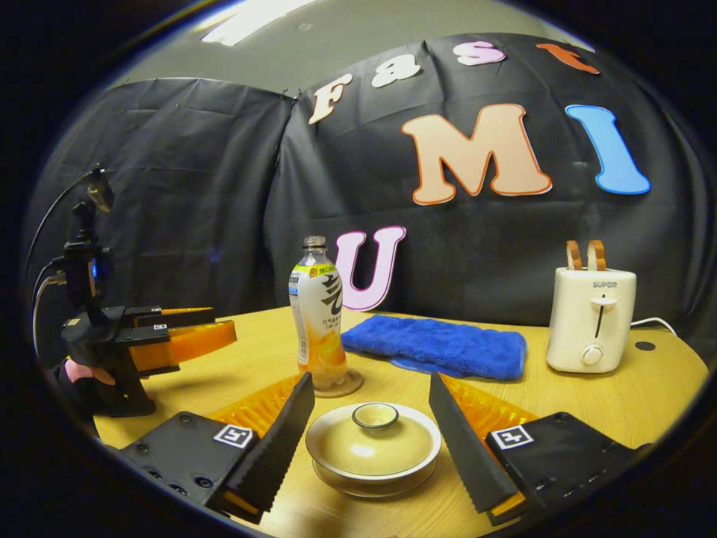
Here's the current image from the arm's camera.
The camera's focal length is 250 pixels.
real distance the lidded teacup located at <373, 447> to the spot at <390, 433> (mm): 18
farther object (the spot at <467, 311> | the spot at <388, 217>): spot at <388, 217>
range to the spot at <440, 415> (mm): 107
